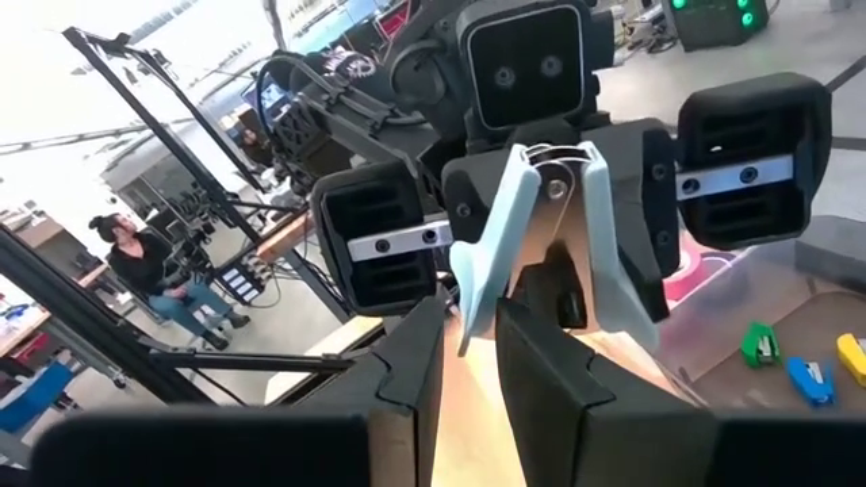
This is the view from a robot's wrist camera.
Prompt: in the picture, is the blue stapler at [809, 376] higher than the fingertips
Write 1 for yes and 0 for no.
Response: 0.

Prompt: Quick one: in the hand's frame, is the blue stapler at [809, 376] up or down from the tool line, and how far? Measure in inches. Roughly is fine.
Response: Down 6 inches.

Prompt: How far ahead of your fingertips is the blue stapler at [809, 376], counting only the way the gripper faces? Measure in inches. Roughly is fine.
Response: 7 inches.

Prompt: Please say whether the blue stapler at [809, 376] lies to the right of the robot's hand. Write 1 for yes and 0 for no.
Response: 1

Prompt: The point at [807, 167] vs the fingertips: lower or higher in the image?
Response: Higher.

